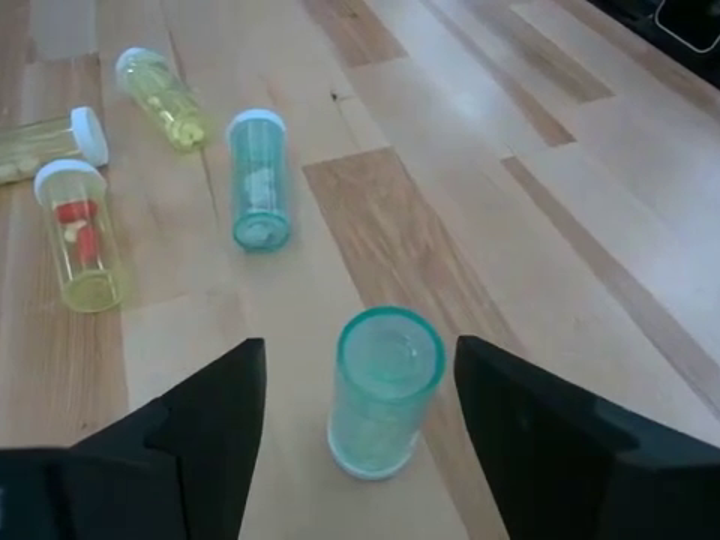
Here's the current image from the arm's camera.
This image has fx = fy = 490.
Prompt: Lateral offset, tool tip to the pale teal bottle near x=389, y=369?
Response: right 4 millimetres

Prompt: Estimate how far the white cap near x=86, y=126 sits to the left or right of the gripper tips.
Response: left 114 millimetres

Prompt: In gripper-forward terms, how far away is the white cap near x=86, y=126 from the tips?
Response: 125 millimetres

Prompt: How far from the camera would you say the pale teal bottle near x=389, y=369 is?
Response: 101 millimetres

